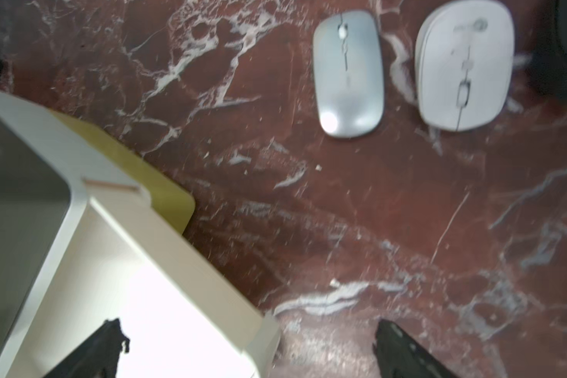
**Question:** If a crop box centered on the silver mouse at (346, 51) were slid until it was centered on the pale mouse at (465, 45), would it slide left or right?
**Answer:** Right.

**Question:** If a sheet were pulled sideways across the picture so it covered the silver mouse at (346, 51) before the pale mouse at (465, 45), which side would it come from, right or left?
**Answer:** Left.

